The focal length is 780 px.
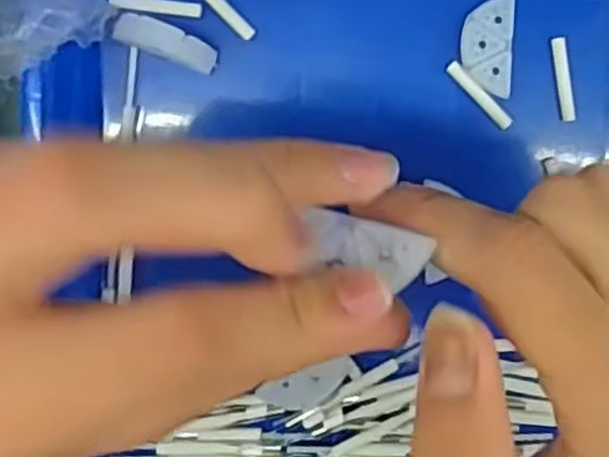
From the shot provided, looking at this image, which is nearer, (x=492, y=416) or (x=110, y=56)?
(x=492, y=416)

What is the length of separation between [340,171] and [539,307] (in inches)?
2.10

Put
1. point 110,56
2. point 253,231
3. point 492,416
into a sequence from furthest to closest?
point 110,56 > point 492,416 > point 253,231

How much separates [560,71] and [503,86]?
0.99 inches

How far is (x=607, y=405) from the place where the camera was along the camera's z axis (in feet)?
0.521

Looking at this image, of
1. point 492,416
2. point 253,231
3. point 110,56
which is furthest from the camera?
point 110,56

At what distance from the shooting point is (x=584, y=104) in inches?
11.68

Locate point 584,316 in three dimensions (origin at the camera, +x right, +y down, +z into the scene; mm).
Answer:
(60, 19, 163)

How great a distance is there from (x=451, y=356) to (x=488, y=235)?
0.028 m

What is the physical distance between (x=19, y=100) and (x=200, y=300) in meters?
0.171

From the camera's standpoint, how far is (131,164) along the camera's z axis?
126 mm

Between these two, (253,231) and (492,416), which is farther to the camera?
(492,416)

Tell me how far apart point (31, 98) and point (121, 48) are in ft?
0.131

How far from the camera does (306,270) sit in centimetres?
16.5

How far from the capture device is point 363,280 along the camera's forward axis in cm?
16.8

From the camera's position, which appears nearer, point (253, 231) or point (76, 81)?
point (253, 231)

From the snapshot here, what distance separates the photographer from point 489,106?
29.6 cm

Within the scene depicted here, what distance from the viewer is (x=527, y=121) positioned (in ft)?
0.986

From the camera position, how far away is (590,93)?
0.974ft

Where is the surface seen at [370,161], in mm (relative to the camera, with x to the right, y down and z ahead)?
(15, -16, 179)

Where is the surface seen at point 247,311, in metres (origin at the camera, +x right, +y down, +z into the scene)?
(-0.010, 0.015, 0.150)

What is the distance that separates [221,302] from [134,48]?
7.34 inches

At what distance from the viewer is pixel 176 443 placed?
1.079 ft
